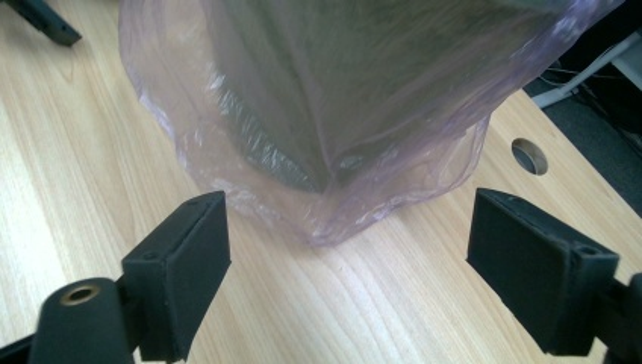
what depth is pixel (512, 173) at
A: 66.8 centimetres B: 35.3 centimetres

B

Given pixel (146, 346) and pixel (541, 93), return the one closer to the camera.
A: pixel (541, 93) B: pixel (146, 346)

B

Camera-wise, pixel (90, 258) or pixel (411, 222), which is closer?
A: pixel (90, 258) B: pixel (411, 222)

A

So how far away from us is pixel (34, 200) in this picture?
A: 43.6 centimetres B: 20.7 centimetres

B

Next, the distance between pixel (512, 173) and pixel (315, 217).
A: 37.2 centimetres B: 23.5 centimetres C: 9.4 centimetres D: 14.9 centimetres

B

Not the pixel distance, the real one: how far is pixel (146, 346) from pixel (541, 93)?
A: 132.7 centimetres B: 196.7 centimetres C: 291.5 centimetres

B

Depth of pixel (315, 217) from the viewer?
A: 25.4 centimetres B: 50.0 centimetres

A

